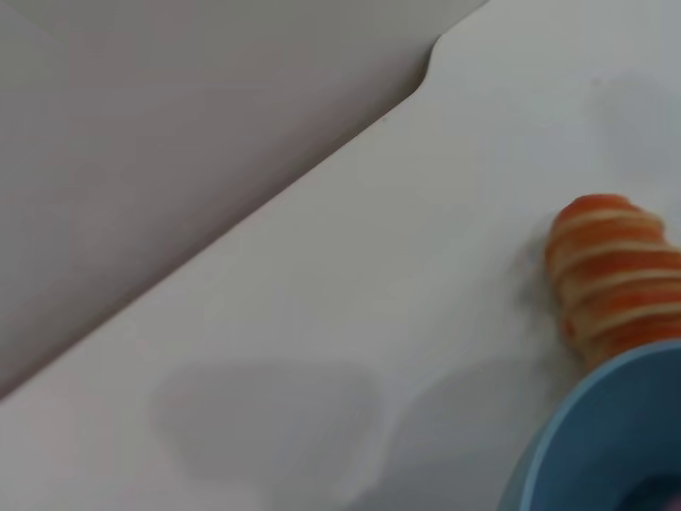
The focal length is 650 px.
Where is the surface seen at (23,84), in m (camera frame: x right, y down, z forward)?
(-0.118, -0.066, 0.249)

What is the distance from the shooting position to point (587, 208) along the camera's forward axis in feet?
1.06

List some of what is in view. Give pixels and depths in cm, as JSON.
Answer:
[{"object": "striped orange toy", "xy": [616, 275], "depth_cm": 29.9}]

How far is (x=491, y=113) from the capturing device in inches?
16.01

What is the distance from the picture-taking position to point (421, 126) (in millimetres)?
403

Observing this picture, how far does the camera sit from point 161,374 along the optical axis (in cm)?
32.1

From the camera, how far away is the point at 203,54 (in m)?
0.30

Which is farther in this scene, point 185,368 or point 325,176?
point 325,176

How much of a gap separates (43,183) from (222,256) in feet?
0.33

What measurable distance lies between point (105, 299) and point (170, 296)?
0.05m

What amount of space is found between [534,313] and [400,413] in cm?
8.8

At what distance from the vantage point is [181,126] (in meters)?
0.32

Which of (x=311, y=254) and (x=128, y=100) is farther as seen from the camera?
(x=311, y=254)

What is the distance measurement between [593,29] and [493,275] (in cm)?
21.3

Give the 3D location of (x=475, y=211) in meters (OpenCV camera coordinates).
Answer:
(0.080, -0.027, 0.367)

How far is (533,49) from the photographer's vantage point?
1.431 feet

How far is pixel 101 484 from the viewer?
0.962ft
